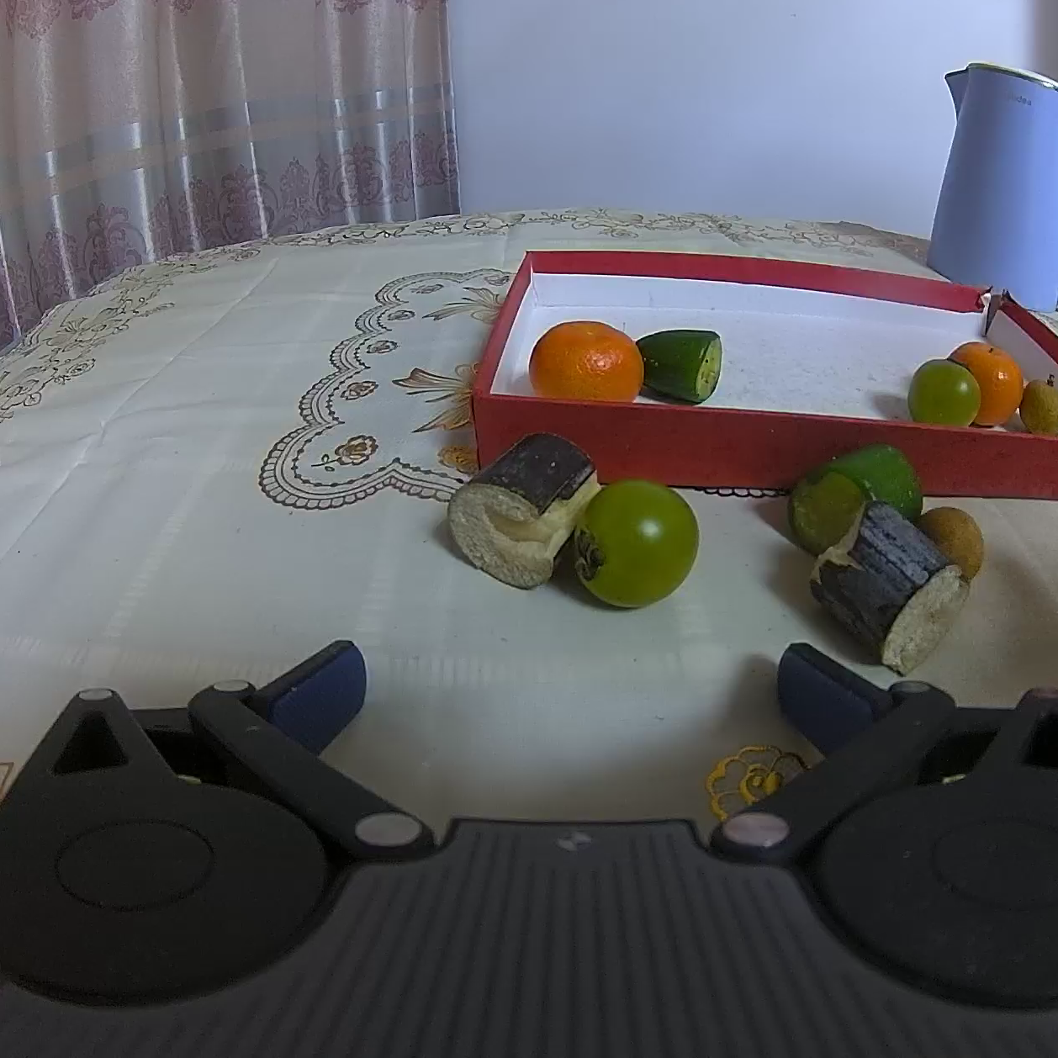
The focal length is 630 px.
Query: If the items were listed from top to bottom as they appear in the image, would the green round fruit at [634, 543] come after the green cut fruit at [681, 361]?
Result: yes
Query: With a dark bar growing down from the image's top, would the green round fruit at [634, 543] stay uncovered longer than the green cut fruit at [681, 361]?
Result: yes
